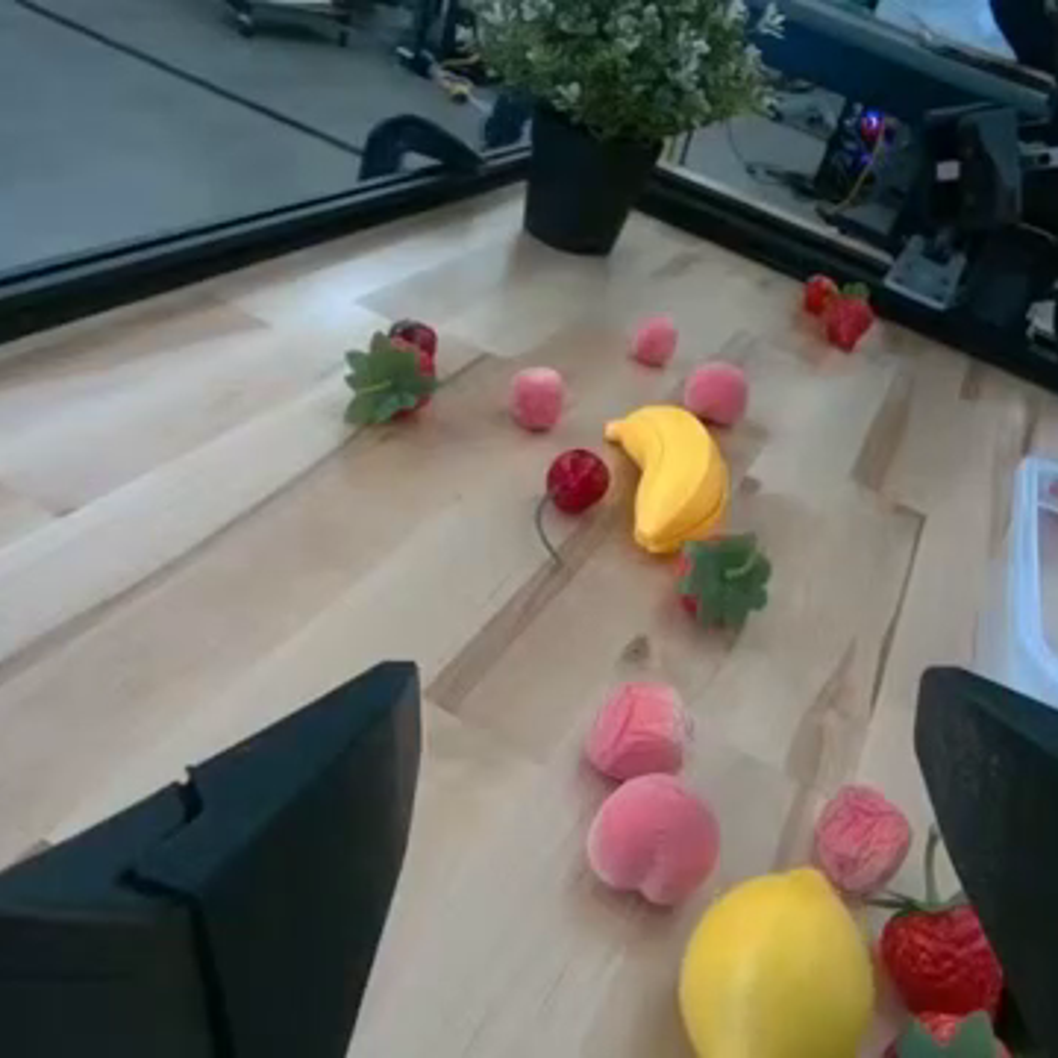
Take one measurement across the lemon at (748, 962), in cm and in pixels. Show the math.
True span ≈ 3.9 cm
Edge pixels: (683, 962), (868, 962)
Span in pixels = 868 - 683 = 185 px
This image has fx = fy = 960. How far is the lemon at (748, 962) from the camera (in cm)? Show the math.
Distance from the camera = focal length * true span / span in pixels = 960 * 3.9 / 185 = 20.2 cm
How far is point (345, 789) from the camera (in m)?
0.081
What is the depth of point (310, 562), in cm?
29.8
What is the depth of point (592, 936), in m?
0.226
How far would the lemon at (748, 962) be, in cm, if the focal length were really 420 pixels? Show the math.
Distance from the camera = focal length * true span / span in pixels = 420 * 3.9 / 185 = 8.9 cm
